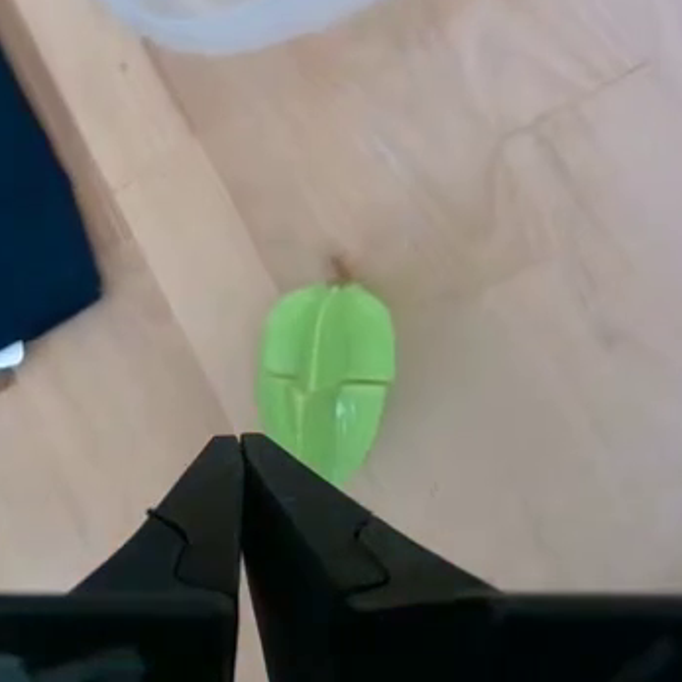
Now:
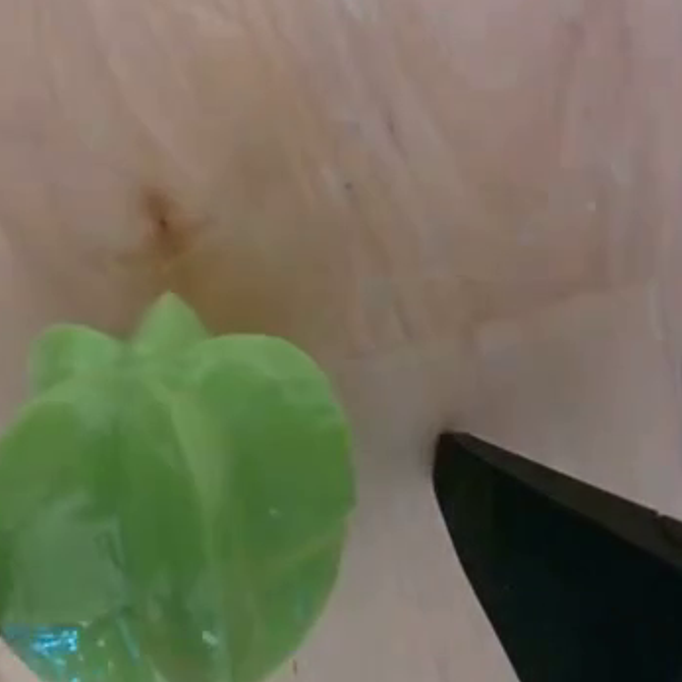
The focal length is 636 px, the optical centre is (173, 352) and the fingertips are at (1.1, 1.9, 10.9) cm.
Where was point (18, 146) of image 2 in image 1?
[277, 245]
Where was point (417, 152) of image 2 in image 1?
[440, 228]
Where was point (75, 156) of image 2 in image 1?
[300, 246]
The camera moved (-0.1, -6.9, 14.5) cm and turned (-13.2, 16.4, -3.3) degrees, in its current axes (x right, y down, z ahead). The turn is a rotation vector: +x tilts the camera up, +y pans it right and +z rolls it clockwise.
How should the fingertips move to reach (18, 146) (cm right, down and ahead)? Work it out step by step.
In image 1: (277, 245)
Lens distortion: small
With the camera's turn undone = (277, 245) rotated by (13.2, -16.4, 3.3) degrees = (105, 87)
Parallax in x = 105 - 18 = 87 px
Pixels from centre = 105 - 173 = -68 px
Depth = (focal length × move right - pixels from centre × move ahead) / parallax = (636 × (-0.1) - (-68) × 14.5) / 87 = (-63.6 - (-986)) / 87 = 922.4 / 87 = 10.6 cm
Right of the camera = (x - centre x) × depth / focal length = (18 - 173) × 10.6 / 636 = -2.6 cm
Down from the camera = (y - centre y) × depth / focal length = (146 - 352) × 10.6 / 636 = -3.4 cm
From the fingertips = (right, down, depth) - fingertips = (-2.6, -3.4, 10.6) - (1.1, 1.9, 10.9) = (-3.7, -5.3, -0.3) cm
If I closed now, would that point be between the fingertips? no
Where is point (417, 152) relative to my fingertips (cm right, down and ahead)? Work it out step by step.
In image 1: (440, 228)
Lens distortion: small
With the camera's turn undone = (440, 228) rotated by (13.2, -16.4, 3.3) degrees = (265, 92)
Parallax in x = 265 - 417 = -152 px
Pixels from centre = 265 - 173 = 92 px
Depth = (focal length × move right - pixels from centre × move ahead) / parallax = (636 × (-0.1) - 92 × 14.5) / (-152) = (-63.6 - 1334) / (-152) = -1397.6 / (-152) = 9.2 cm
Right of the camera = (x - centre x) × depth / focal length = (417 - 173) × 9.2 / 636 = 3.5 cm
Down from the camera = (y - centre y) × depth / focal length = (152 - 352) × 9.2 / 636 = -2.9 cm
From the fingertips = (right, down, depth) - fingertips = (3.5, -2.9, 9.2) - (1.1, 1.9, 10.9) = (2.4, -4.8, -1.7) cm
If I closed now, would that point be between the fingertips? no
